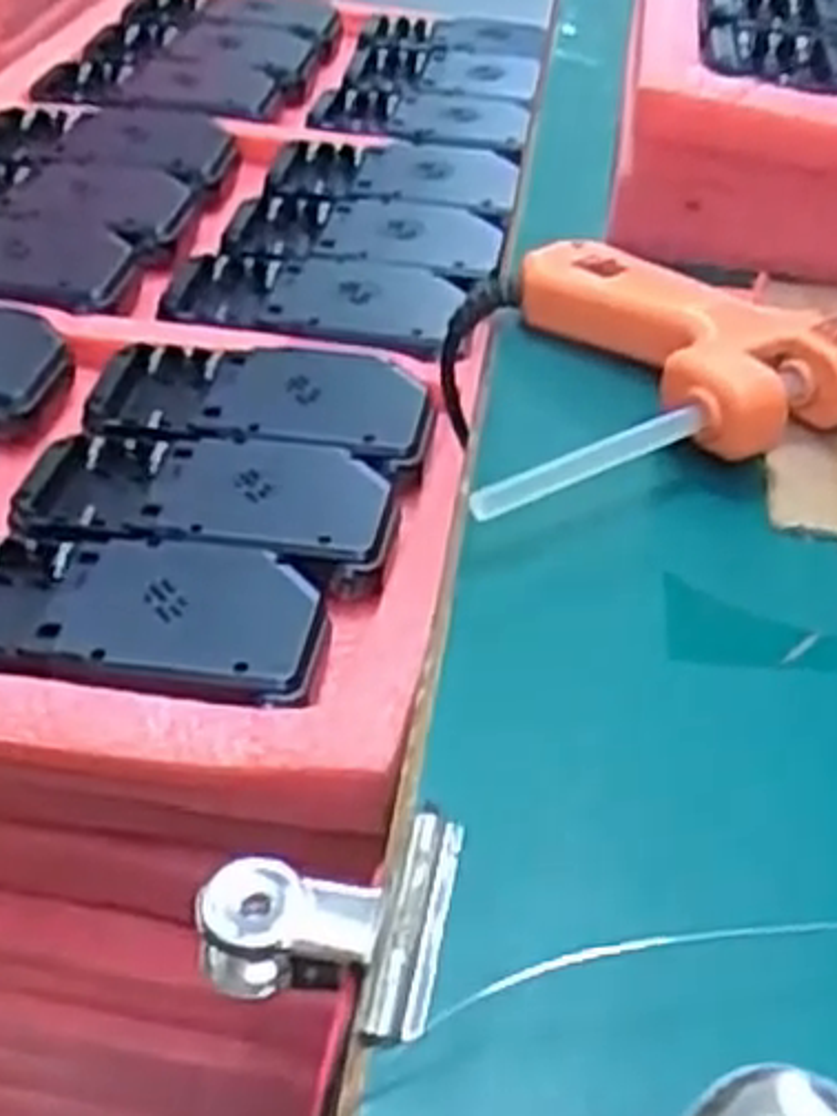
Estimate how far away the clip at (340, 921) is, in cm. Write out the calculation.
Endpoints: (193, 910), (449, 910)
Real size ≈ 4.8 cm
Size in the image = 449 - 193 = 256 px
Focal length ≈ 1470 px
Distance = focal length · real size / size in the image = 1470 · 4.8 / 256 = 27.6 cm
